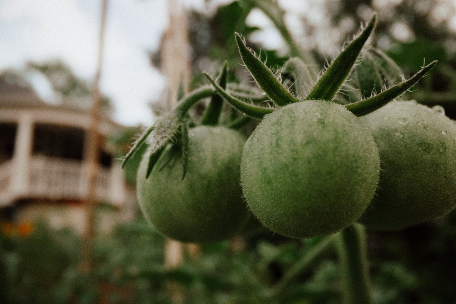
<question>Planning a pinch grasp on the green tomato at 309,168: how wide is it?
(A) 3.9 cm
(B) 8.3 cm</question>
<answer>A</answer>
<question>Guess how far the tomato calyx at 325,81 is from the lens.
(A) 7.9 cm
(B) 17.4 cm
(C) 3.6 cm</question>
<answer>B</answer>
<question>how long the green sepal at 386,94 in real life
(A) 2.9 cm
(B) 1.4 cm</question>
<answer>A</answer>
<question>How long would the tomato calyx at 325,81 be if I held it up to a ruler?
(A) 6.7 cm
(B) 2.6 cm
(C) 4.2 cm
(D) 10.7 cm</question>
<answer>A</answer>
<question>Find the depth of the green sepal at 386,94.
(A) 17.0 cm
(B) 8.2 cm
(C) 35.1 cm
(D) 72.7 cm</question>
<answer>A</answer>
